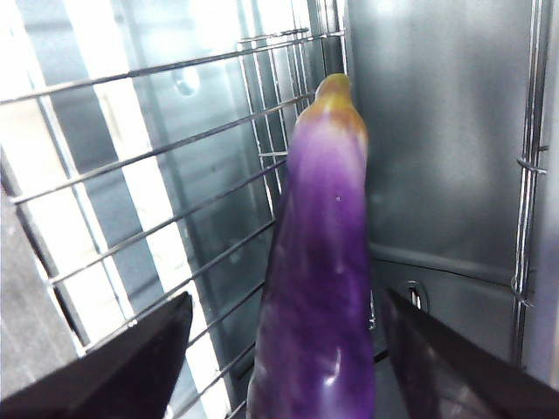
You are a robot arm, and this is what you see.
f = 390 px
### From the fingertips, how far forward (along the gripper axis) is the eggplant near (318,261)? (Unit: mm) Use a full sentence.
For the fingertips to be even with the eggplant near (318,261), the arm must advance 13mm.

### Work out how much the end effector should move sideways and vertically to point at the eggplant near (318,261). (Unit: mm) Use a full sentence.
To line the gripper up with the eggplant near (318,261), it should move 10mm right and 8mm up.

